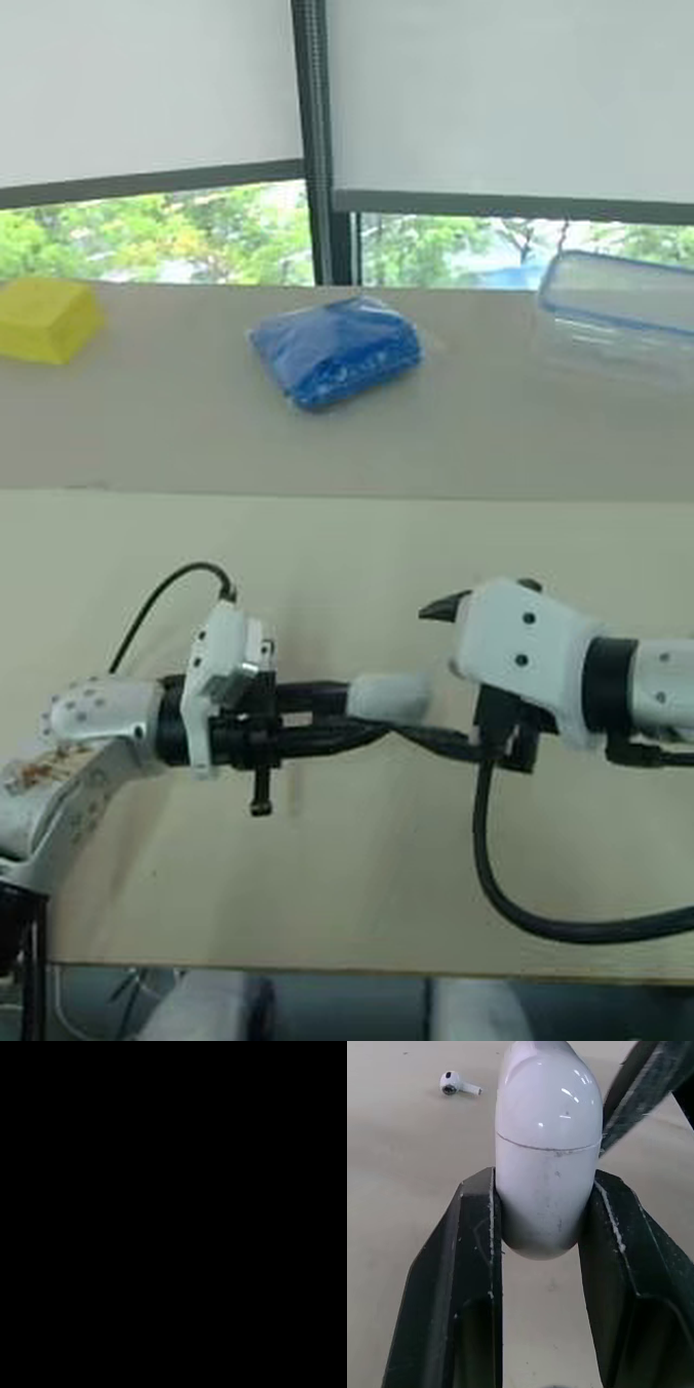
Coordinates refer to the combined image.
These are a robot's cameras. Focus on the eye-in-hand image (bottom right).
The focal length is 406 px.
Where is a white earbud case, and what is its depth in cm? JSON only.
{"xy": [547, 1140], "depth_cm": 7.2}
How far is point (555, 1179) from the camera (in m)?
0.074
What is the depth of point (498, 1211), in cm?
7.7
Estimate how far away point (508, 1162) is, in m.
0.077
